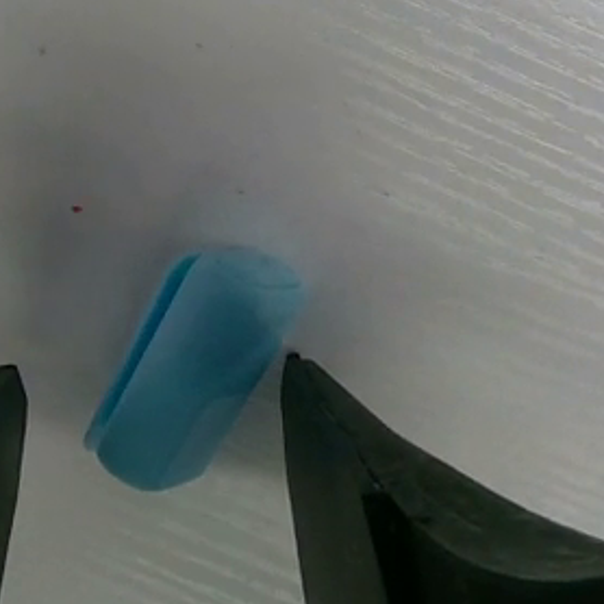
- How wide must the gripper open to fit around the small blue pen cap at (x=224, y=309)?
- About 0.8 in.
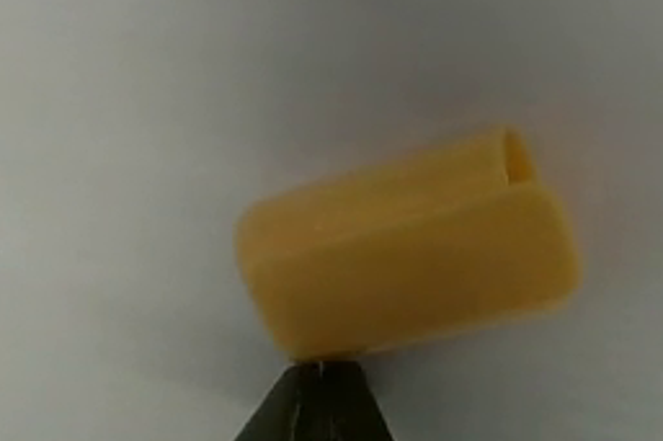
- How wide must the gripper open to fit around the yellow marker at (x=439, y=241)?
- About 0.9 in.
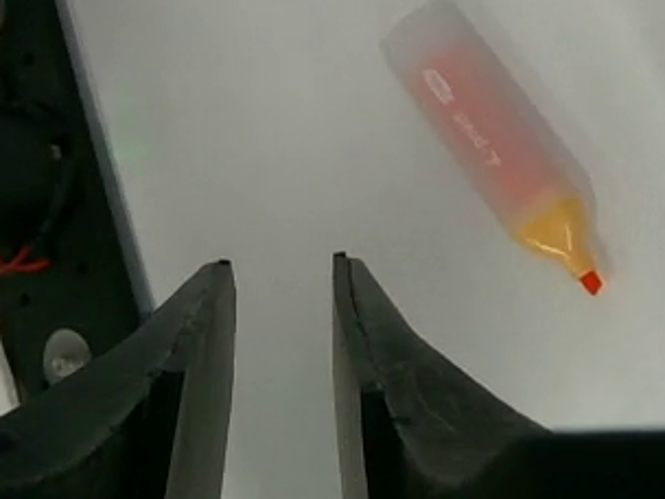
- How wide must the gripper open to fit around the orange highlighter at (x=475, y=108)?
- About 1.1 in.
